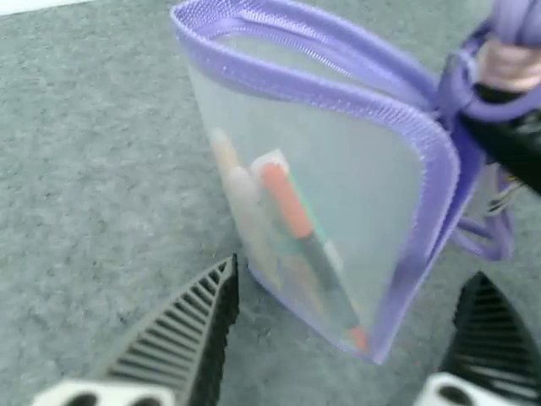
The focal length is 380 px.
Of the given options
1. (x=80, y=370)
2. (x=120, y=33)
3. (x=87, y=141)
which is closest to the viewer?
(x=80, y=370)

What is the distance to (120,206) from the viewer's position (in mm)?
323

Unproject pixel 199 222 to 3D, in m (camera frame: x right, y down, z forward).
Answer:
(-0.060, 0.016, 0.328)

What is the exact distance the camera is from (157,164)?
34.7 cm

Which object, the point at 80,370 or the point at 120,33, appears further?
the point at 120,33

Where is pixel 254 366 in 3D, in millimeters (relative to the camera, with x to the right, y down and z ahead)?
(-11, 120, 283)

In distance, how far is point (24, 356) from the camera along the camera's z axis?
0.262 m

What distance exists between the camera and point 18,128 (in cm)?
34.1

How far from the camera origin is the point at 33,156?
1.085 feet

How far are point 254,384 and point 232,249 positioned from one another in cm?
10.4

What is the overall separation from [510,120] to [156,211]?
28.4 cm

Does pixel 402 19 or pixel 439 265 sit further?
pixel 402 19

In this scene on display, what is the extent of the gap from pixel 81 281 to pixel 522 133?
0.967ft

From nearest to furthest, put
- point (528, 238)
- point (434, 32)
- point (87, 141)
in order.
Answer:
point (87, 141), point (528, 238), point (434, 32)

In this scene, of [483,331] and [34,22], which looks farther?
[34,22]

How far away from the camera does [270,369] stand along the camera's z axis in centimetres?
28.4

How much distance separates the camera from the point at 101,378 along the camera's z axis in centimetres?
7.3

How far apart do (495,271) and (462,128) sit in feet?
1.012

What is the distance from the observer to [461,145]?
0.105 metres

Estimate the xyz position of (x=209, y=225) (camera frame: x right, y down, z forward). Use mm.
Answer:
(-52, 18, 329)

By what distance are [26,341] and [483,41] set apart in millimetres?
311

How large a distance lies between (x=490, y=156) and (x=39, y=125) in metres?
0.367

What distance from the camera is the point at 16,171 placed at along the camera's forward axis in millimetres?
322
